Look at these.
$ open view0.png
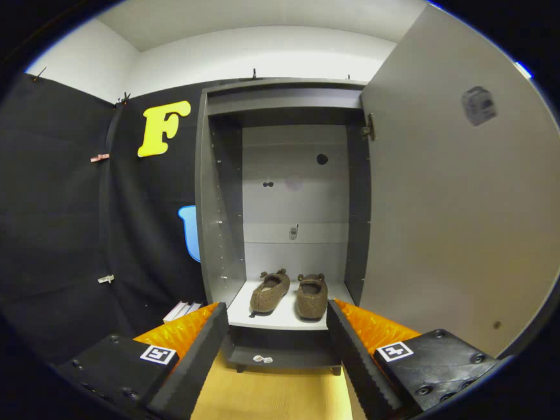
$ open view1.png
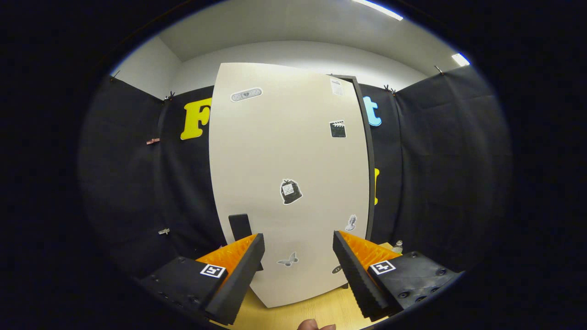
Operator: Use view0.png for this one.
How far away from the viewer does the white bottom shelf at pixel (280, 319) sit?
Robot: 45.3 centimetres
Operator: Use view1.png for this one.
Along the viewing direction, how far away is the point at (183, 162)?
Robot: 73.9 centimetres
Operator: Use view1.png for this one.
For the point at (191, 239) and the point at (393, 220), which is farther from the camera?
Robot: the point at (393, 220)
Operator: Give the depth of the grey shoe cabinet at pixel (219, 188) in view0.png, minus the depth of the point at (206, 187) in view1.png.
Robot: -25.1 centimetres
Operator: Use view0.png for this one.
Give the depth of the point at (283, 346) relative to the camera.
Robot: 54.3 centimetres
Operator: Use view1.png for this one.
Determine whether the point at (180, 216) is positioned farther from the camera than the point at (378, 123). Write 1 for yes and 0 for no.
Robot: 0
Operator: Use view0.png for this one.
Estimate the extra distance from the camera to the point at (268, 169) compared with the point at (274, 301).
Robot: 20.1 centimetres
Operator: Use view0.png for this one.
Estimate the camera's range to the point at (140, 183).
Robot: 82.0 centimetres
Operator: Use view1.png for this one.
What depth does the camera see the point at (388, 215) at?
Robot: 97.3 centimetres
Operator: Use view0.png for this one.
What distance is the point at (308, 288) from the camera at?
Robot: 57.3 centimetres
